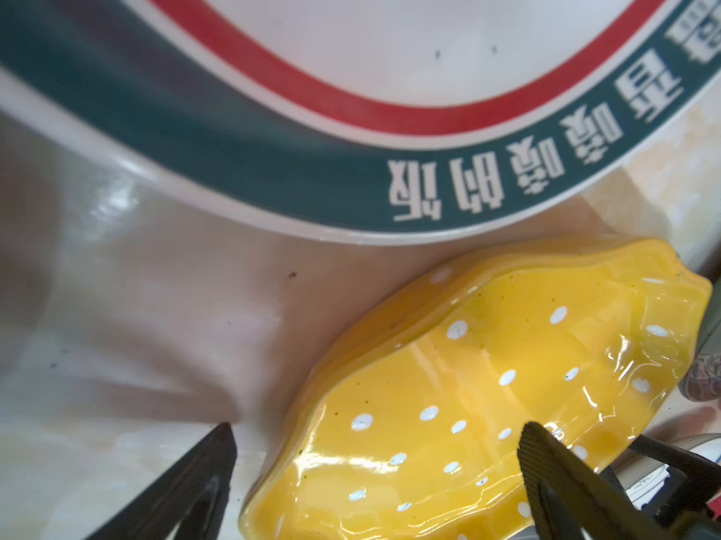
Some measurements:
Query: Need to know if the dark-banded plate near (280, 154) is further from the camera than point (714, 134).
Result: no
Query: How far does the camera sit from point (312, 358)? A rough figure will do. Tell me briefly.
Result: 10 centimetres.
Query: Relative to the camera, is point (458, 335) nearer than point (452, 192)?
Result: no
